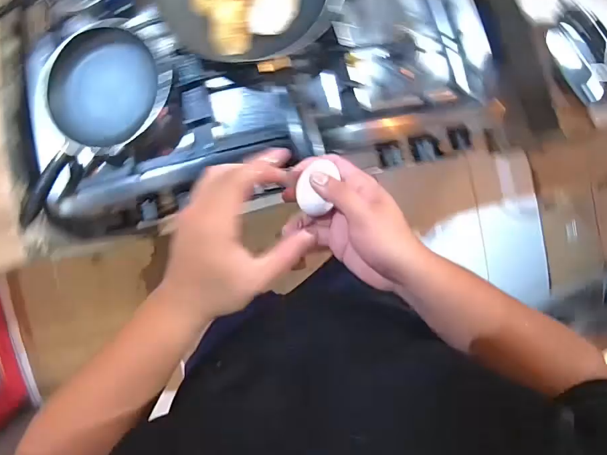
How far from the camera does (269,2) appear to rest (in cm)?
55.4

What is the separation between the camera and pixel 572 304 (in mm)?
1506

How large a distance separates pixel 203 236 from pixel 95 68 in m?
0.382

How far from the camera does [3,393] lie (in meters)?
1.119

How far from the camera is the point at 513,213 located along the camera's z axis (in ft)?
4.962

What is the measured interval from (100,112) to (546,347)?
62.2 cm

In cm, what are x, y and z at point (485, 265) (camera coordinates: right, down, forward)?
(73.0, 14.7, 152.9)

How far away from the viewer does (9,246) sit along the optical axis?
507 mm

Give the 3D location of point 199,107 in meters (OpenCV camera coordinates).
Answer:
(-0.158, -0.187, 0.609)

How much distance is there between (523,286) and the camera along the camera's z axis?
5.028 ft

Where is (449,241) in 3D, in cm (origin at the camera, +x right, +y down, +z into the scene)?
(56.2, 5.4, 152.1)

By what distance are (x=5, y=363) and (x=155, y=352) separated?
4.458ft

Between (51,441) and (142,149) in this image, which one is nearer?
(51,441)

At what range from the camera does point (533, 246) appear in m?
1.531

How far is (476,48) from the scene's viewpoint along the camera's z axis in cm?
63.8

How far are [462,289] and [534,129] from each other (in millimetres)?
511

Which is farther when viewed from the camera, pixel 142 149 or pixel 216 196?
pixel 142 149

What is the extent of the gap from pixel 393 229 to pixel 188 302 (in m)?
0.194

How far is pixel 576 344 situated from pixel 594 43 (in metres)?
0.554

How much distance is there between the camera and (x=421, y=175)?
4.832 feet
